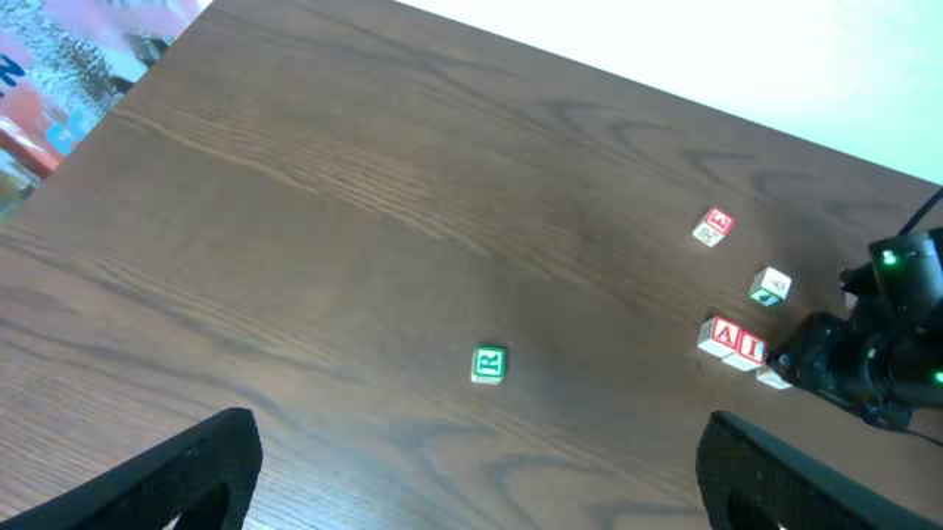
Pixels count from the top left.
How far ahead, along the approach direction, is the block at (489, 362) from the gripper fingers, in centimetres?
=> 31.2 cm
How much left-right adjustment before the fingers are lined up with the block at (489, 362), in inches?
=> right 0.6 in
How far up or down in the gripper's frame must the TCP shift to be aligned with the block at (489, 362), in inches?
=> down 8.8 in
